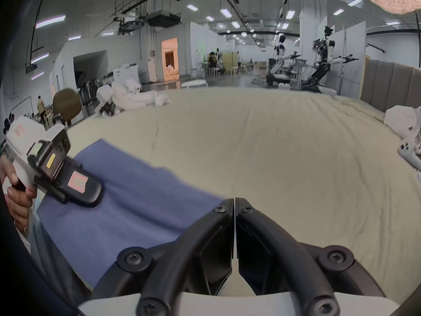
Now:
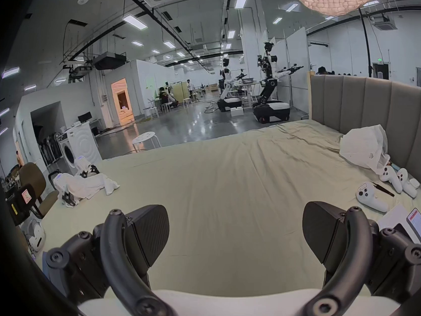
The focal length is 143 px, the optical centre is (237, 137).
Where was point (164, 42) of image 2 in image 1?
[221, 10]
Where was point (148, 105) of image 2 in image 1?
[195, 66]
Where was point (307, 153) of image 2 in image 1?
[356, 114]
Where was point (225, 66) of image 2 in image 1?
[281, 42]
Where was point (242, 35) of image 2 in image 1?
[301, 18]
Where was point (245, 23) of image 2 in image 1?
[306, 6]
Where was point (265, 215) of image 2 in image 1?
[323, 133]
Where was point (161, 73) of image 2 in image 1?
[213, 39]
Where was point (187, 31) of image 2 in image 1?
[245, 4]
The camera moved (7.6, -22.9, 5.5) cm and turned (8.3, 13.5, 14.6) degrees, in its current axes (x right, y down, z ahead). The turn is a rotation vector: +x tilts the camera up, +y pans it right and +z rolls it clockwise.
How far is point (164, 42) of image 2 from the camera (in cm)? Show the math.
Same point in image 1: (221, 10)
Lens distortion: too large to triangulate
Depth by eye ≈ 546.1 cm
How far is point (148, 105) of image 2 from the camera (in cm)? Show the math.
Same point in image 1: (195, 66)
Lens distortion: too large to triangulate
Depth by eye ≈ 574.8 cm
